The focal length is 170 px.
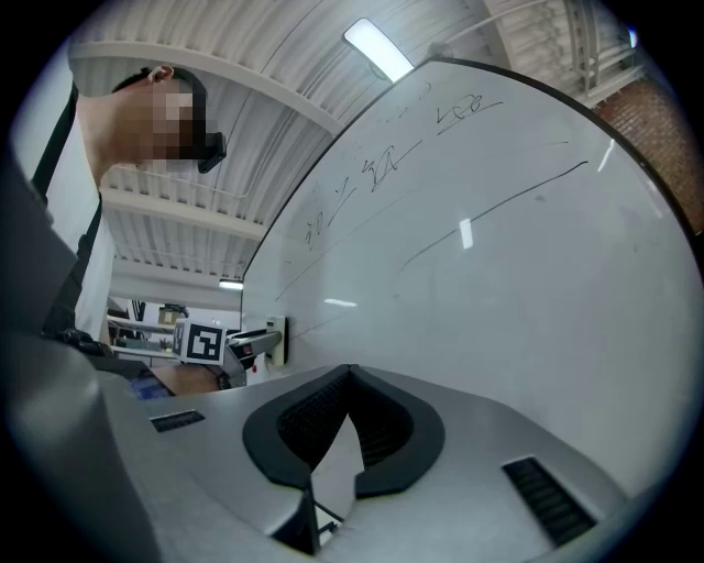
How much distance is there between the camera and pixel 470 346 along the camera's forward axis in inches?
4.87

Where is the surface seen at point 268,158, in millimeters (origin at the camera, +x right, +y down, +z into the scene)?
(-806, -1180, 1307)

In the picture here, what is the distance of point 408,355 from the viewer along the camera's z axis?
164 millimetres

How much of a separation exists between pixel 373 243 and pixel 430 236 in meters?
0.08

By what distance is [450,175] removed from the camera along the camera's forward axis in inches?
6.25

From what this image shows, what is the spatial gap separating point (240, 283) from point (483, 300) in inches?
118.90

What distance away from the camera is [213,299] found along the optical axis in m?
2.80

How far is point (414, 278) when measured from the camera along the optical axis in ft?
0.58

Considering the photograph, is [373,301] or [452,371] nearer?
[452,371]

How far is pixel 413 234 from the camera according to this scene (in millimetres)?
186

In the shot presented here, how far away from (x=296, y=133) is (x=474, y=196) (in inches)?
67.72

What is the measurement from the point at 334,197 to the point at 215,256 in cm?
298.9

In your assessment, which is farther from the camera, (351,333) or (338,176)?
(338,176)

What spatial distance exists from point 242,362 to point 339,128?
1.63 m

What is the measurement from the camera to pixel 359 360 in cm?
20.9

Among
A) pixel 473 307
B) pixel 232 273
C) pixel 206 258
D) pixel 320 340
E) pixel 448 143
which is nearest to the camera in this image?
pixel 473 307

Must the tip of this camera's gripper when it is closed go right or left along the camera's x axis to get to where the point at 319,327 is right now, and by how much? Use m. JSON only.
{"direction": "left", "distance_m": 0.049}

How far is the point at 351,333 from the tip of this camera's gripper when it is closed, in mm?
123

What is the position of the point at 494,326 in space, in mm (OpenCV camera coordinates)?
(122, 40, 113)

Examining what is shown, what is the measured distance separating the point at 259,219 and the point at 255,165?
777 millimetres

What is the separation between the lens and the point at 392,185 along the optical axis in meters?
0.22

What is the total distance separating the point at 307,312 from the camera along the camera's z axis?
317 mm

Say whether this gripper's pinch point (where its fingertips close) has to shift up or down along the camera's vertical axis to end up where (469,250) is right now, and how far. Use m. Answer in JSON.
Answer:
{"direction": "up", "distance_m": 0.081}

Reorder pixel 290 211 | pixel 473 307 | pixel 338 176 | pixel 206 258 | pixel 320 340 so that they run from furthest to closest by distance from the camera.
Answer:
pixel 206 258 → pixel 290 211 → pixel 338 176 → pixel 320 340 → pixel 473 307

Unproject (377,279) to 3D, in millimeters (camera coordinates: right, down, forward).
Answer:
(34, 0, 212)

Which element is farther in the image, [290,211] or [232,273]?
[232,273]

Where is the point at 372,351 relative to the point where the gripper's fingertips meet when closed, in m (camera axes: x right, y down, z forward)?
(0.033, 0.037, 0.090)
